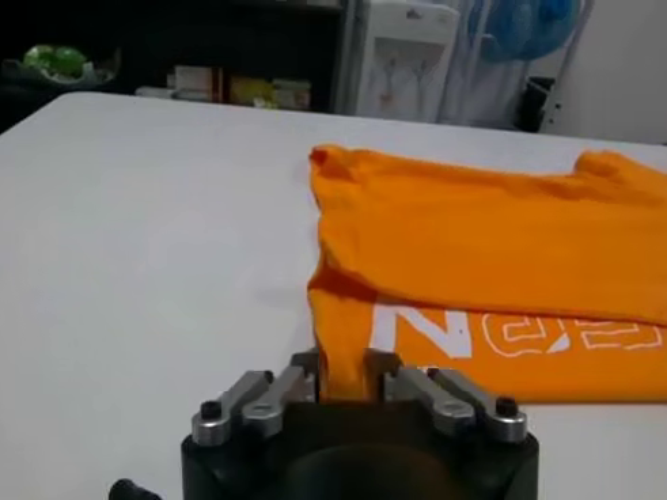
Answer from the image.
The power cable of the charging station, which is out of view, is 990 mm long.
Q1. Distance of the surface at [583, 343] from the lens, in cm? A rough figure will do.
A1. About 27 centimeters.

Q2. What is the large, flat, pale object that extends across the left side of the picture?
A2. It is a white table.

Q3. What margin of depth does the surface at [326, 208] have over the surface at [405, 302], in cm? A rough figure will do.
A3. About 8 centimeters.

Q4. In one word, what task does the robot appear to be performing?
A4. Folding

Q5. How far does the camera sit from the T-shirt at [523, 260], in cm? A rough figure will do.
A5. About 35 centimeters.

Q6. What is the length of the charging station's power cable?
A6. 990 mm

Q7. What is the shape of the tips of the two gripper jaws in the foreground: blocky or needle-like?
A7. The tips of the gripper jaws are blocky.

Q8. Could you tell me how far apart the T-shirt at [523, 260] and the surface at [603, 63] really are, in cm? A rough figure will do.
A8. About 203 centimeters.

